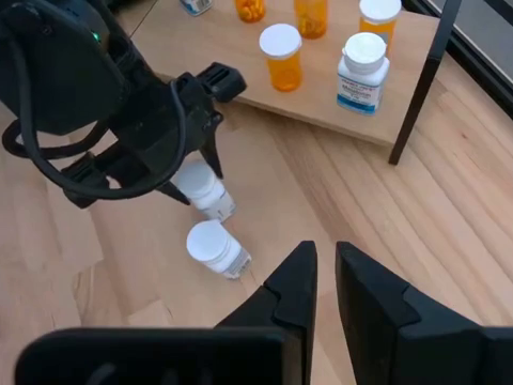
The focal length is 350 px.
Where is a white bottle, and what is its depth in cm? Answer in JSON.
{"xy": [363, 64], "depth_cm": 33.3}
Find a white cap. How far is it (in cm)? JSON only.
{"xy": [280, 36], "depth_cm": 37.5}
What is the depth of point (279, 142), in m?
0.454
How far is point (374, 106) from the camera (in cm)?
38.9
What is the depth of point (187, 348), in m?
0.035
